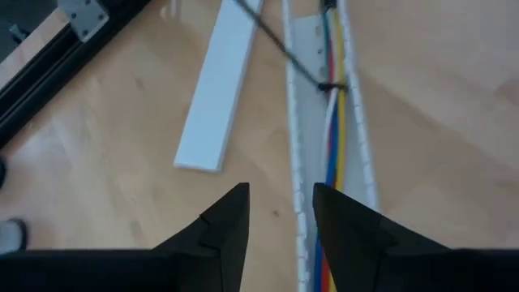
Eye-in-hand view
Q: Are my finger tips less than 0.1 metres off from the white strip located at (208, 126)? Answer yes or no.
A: no
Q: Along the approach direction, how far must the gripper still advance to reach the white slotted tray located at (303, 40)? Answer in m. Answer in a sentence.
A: The white slotted tray lies ahead of the gripper tips, along the gripper axis, by 0.197 metres.
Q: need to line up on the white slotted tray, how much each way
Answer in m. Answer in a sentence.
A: The end effector points straight at the white slotted tray after shifting 0.033 metres to the right and 0.068 metres up.
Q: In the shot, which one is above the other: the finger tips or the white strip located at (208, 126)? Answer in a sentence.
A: The white strip located at (208, 126) appears above the finger tips in the shot.
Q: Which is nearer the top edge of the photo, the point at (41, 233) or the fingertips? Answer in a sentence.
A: The fingertips are nearer the top of the photo than the point at (41, 233).
